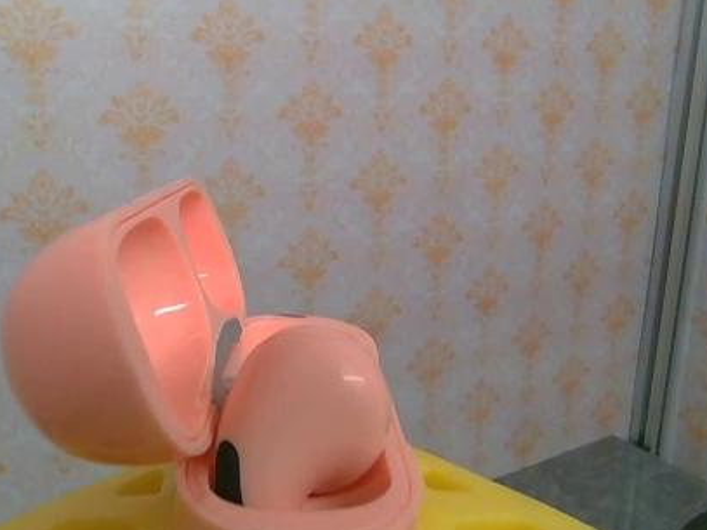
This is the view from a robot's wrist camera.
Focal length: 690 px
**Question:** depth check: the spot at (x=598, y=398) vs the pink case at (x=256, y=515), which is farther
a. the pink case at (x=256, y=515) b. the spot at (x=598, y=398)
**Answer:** b. the spot at (x=598, y=398)

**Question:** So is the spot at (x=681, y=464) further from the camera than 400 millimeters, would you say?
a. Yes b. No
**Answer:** a. Yes

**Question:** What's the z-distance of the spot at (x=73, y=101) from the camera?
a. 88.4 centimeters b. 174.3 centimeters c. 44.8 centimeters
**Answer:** c. 44.8 centimeters

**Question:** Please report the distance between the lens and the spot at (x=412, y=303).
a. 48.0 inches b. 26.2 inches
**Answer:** b. 26.2 inches

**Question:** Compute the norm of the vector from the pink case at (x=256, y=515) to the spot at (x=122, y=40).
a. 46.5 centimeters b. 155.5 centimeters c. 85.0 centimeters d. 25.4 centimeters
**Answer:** a. 46.5 centimeters

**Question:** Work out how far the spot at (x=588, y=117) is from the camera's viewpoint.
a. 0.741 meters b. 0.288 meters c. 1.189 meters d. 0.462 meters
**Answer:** a. 0.741 meters

